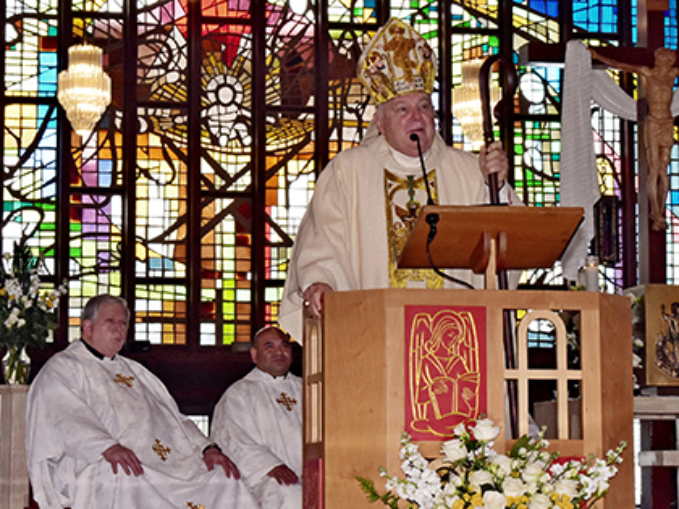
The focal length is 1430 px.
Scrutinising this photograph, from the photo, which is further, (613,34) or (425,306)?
(613,34)

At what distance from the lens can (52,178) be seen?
35.7 ft

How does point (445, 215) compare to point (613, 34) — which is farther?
point (613, 34)

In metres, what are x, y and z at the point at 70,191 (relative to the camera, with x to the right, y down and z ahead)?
(-2.04, -0.48, 10.84)

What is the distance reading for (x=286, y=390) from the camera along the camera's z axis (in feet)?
28.6

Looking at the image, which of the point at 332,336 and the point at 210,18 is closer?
the point at 332,336

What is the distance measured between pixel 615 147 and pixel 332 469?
26.5ft

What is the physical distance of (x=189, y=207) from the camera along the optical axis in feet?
36.0

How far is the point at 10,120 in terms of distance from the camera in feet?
35.9

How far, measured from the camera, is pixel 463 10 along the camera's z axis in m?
11.7

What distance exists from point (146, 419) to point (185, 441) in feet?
0.84

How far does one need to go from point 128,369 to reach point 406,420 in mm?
4444

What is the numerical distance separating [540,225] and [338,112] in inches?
288

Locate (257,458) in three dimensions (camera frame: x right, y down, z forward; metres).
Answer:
(-0.46, 1.15, 8.09)

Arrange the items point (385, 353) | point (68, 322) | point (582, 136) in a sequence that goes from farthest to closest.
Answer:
point (68, 322)
point (582, 136)
point (385, 353)

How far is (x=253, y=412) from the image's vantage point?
8495 millimetres

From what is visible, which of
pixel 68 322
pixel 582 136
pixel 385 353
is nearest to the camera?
pixel 385 353

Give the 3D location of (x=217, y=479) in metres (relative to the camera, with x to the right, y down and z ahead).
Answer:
(-0.67, 1.23, 7.82)

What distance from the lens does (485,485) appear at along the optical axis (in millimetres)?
3779

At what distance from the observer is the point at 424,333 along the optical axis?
4.08 meters

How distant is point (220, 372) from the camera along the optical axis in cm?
1073

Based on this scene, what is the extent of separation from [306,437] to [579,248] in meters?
4.00

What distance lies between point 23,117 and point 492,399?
759 centimetres
